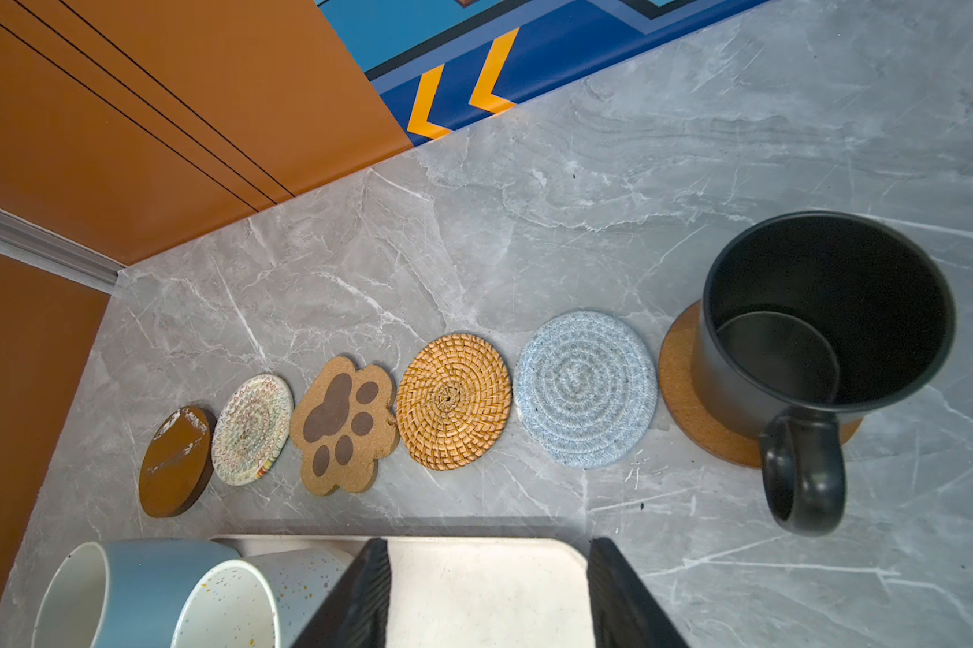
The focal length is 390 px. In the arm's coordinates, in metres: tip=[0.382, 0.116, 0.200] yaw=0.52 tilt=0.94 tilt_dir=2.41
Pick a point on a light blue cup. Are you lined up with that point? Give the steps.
Light blue cup: pixel (115, 594)
Going straight down, the gripper lands at: (604, 528)
Gap right in the picture ≈ -0.301 m
Gap up in the picture ≈ -0.035 m
Picture right, in the arm's axes = (cos(yaw), sin(yaw)) = (cos(0.52), sin(0.52)) = (0.868, 0.497)
Picture up, in the arm's axes = (-sin(yaw), cos(yaw)) = (-0.497, 0.868)
Move = gap right · picture right + gap up · picture up = -0.301 · (0.868, 0.497) + (-0.035) · (-0.497, 0.868) = (-0.244, -0.180) m
Target = tip + move = (0.382, 0.116) + (-0.244, -0.180) = (0.138, -0.064) m
Distance to move = √((-0.244)² + (-0.180)²) = 0.303 m
Lined up (within 0.02 m)? 0.303 ≥ 0.02, so no
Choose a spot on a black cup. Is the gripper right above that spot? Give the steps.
Black cup: pixel (817, 324)
Going straight down, the gripper lands at: (604, 528)
Gap right in the picture ≈ 0.135 m
Gap up in the picture ≈ 0.101 m
Picture right, in the arm's axes = (cos(yaw), sin(yaw)) = (cos(0.52), sin(0.52)) = (0.868, 0.497)
Picture up, in the arm's axes = (-sin(yaw), cos(yaw)) = (-0.497, 0.868)
Move = gap right · picture right + gap up · picture up = 0.135 · (0.868, 0.497) + 0.101 · (-0.497, 0.868) = (0.067, 0.155) m
Target = tip + move = (0.382, 0.116) + (0.067, 0.155) = (0.449, 0.271) m
Distance to move = √(0.067² + 0.155²) = 0.169 m
Lined up (within 0.02 m)? 0.169 ≥ 0.02, so no
